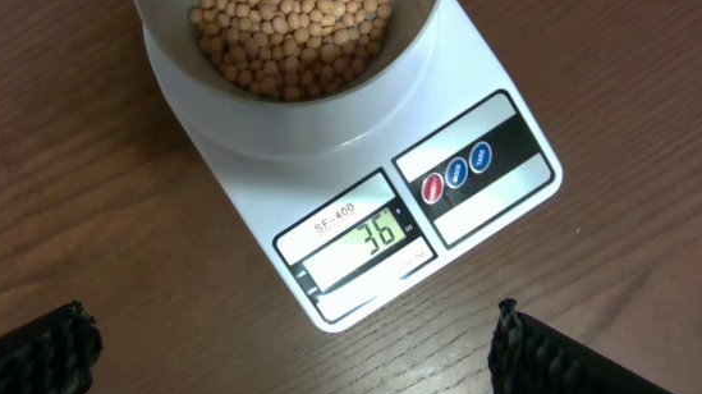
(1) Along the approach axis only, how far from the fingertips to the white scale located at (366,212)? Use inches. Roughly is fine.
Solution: Around 4 inches to go.
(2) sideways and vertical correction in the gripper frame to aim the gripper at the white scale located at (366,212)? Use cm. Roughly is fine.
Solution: Go 4 centimetres to the right and 3 centimetres down.
